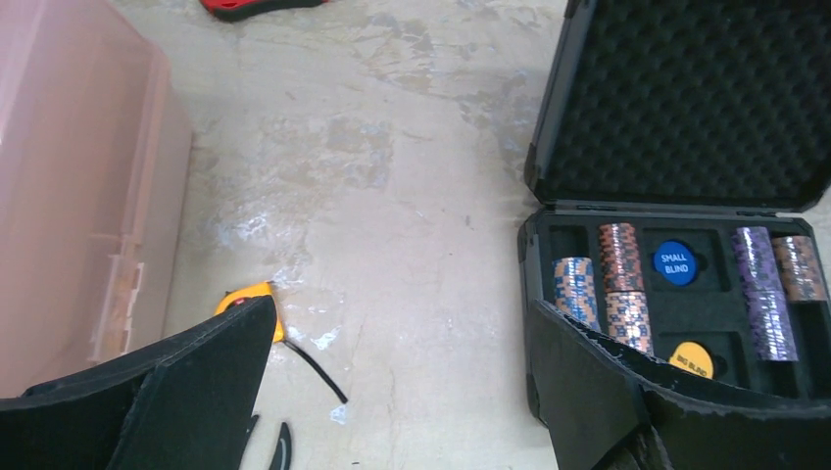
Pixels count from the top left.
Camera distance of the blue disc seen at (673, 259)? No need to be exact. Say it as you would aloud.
eighteen inches
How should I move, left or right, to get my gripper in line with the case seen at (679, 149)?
right
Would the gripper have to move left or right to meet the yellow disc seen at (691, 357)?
right
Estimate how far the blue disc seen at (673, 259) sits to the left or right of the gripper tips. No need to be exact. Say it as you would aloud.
right eleven inches
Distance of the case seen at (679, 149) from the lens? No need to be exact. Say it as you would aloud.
seventeen inches
